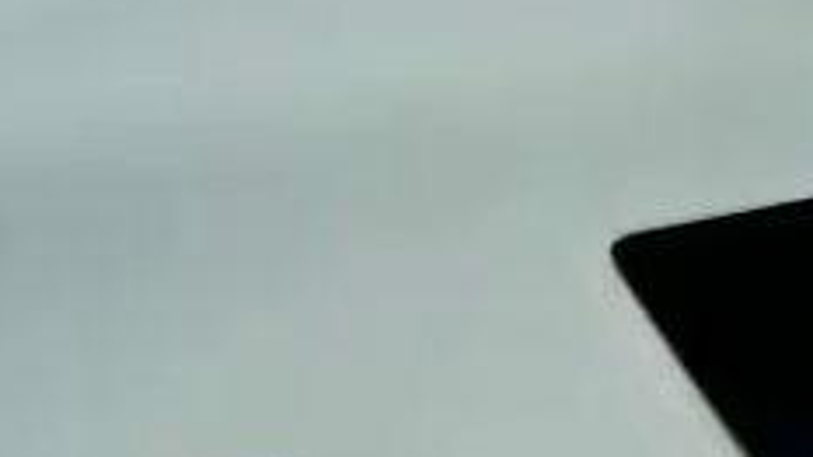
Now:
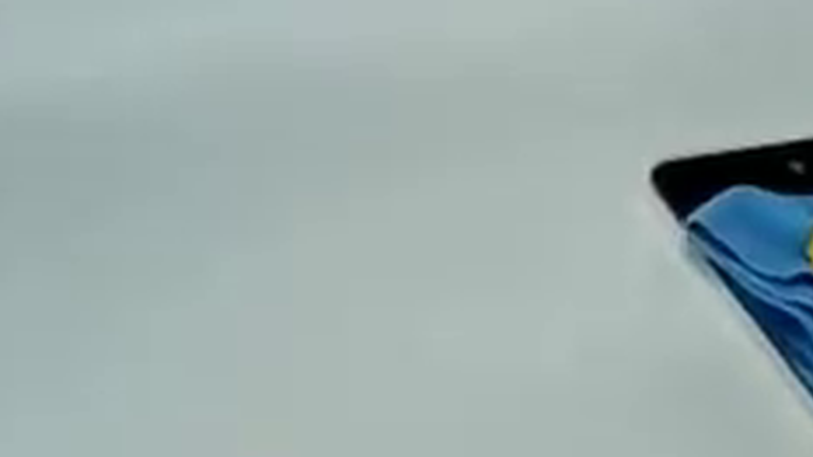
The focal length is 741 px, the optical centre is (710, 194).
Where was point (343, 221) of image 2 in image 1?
[319, 294]
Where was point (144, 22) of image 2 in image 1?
[124, 71]
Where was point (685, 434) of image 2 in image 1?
out of view
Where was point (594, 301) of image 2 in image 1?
[573, 381]
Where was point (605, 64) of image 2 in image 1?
[588, 119]
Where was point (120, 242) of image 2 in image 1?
[97, 312]
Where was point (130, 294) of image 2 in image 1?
[108, 368]
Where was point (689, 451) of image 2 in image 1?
out of view
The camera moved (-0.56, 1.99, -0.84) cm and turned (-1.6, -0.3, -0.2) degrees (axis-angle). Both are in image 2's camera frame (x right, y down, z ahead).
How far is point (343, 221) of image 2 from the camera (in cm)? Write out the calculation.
In image 1: (319, 294)
Lens distortion: too large to triangulate
Estimated depth ≈ 26.2 cm
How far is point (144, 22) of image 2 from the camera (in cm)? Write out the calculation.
In image 1: (124, 71)
Lens distortion: too large to triangulate
Estimated depth ≈ 34.4 cm
